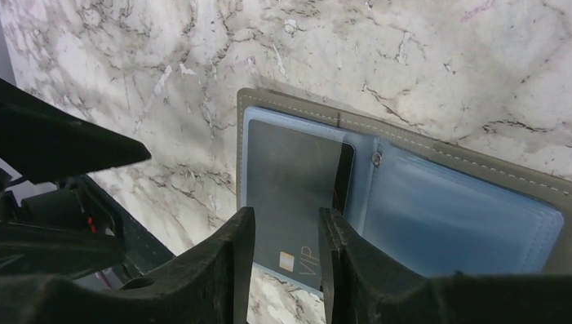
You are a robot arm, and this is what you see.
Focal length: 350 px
**What distance is pixel (129,259) from the camera at? Answer in a sentence.**
In this image, the depth of pixel (129,259) is roughly 42.4 centimetres.

**Let me know the depth of pixel (354,39). Answer in a sentence.**
Pixel (354,39) has a depth from the camera of 14.6 centimetres.

**Could you estimate how much farther pixel (136,266) is from the camera than pixel (514,107)? Answer in a sentence.**
Seen from the camera, pixel (136,266) lies further off than pixel (514,107) by about 29.8 centimetres.

**If you measured straight from pixel (354,39) to pixel (254,281) with a ruler, what would you get? Answer in a sentence.**
The direct distance between pixel (354,39) and pixel (254,281) works out to 17.6 centimetres.

**From where this photo was taken, how far away is pixel (95,22)? Answer in a sentence.**
The estimated depth of pixel (95,22) from the camera is 31.7 centimetres.

**Estimate the camera's range to pixel (55,223). Answer in a sentence.**
The camera sees pixel (55,223) at a depth of 42.4 centimetres.

